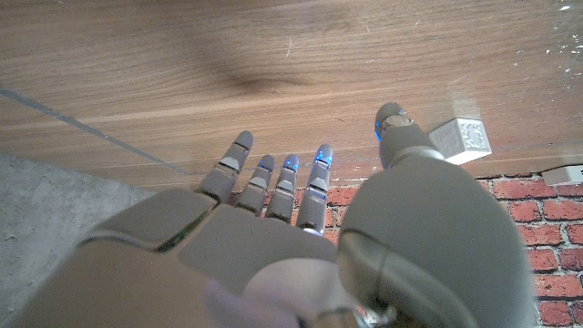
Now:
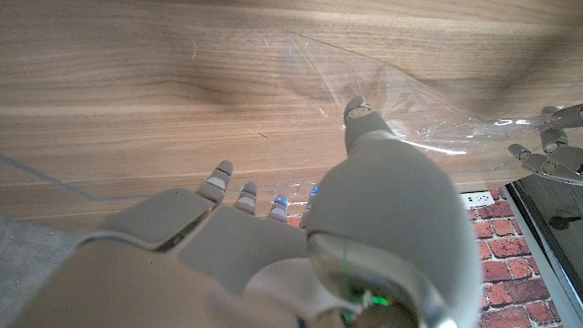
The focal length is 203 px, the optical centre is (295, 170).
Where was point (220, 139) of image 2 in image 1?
[297, 125]
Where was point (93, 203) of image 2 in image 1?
[185, 176]
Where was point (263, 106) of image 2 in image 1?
[347, 93]
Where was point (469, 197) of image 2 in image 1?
[582, 170]
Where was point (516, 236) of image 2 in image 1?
out of view
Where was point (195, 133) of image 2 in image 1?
[275, 122]
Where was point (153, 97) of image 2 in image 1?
[244, 95]
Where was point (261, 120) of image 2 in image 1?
[342, 106]
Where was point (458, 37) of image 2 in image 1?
out of view
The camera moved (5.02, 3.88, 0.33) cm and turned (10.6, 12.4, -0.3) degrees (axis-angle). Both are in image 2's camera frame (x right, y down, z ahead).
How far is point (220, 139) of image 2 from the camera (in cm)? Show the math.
Match in image 1: (297, 125)
Lens distortion: small
Corrected for the turn = (297, 125) rotated by (-10.6, -12.4, 0.3) degrees = (253, 163)
Shift in x = 253 - 220 = 33 px
Pixels from centre = 253 - 295 = -42 px
Depth = (focal length · move right - pixels from centre · move ahead) / shift = (203 · 5.02 - (-42) · 0.33) / 33 = (1019.06 - (-13.86)) / 33 = 1032.92 / 33 = 31.3 cm
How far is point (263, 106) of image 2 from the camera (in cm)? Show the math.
Match in image 1: (347, 93)
Lens distortion: small
Corrected for the turn = (347, 93) rotated by (-10.6, -12.4, 0.3) degrees = (301, 135)
Shift in x = 301 - 263 = 38 px
Pixels from centre = 301 - 295 = 6 px
Depth = (focal length · move right - pixels from centre · move ahead) / shift = (203 · 5.02 - 6 · 0.33) / 38 = (1019.06 - 1.98) / 38 = 1017.08 / 38 = 26.8 cm
